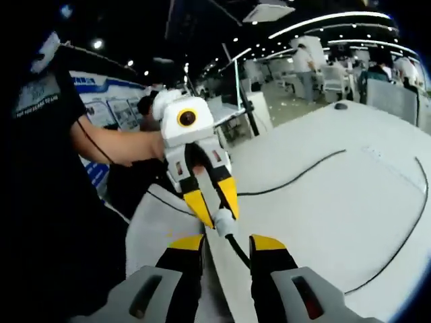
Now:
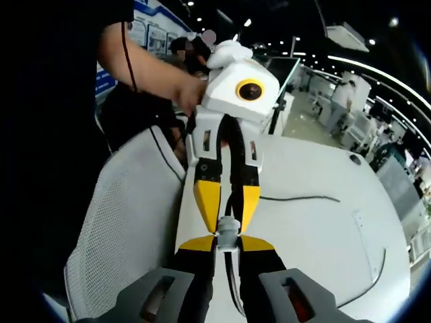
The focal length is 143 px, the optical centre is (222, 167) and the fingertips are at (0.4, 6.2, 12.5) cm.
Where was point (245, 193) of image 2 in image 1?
[222, 187]
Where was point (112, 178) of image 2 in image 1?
[136, 241]
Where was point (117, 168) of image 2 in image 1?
[137, 232]
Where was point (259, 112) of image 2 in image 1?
[205, 127]
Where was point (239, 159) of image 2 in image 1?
[210, 167]
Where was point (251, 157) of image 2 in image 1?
[216, 160]
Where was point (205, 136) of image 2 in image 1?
[177, 167]
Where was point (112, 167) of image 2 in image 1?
[133, 233]
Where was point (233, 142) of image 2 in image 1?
[202, 160]
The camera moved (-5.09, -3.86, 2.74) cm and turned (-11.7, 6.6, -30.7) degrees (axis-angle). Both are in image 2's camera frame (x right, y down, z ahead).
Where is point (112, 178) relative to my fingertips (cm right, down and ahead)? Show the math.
Same point in image 1: (136, 241)
Lens distortion: too large to triangulate
Estimated depth ≈ 19.2 cm
Right of the camera ≈ -19.0 cm
Down from the camera ≈ 2.0 cm
Offset = (right, down, depth) - fingertips = (-19.0, 2.0, 19.2) - (0.4, 6.2, 12.5) = (-19.4, -4.2, 6.7) cm
Between the fingers? no
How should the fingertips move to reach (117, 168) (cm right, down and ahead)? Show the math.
Same point in image 1: (137, 232)
Lens distortion: too large to triangulate
Estimated depth ≈ 20.6 cm
Right of the camera ≈ -18.8 cm
Down from the camera ≈ 0.3 cm
Offset = (right, down, depth) - fingertips = (-18.8, 0.3, 20.6) - (0.4, 6.2, 12.5) = (-19.2, -5.9, 8.1) cm
Between the fingers? no
